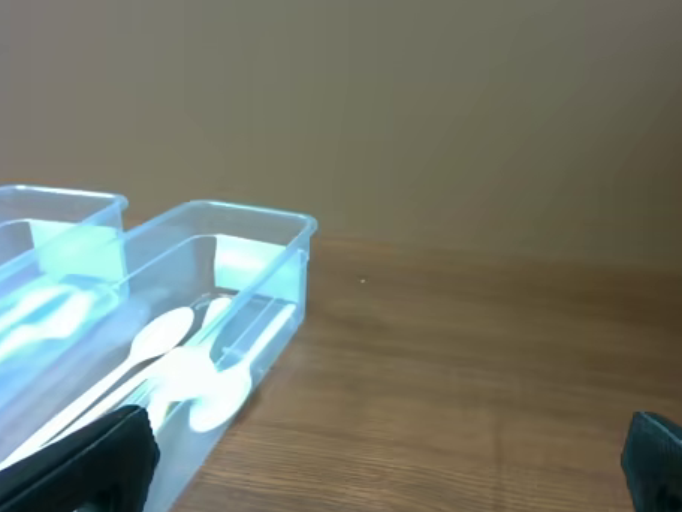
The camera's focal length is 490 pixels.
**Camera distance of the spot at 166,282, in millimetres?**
It's about 465 millimetres away.

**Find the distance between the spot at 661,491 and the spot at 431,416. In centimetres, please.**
It's about 29.2 centimetres.

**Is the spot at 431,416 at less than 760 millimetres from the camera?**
Yes

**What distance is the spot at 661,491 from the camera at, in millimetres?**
About 78 millimetres from the camera.

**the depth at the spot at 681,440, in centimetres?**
About 7.3 centimetres from the camera.

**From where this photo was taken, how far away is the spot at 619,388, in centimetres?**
Its depth is about 38.9 centimetres.

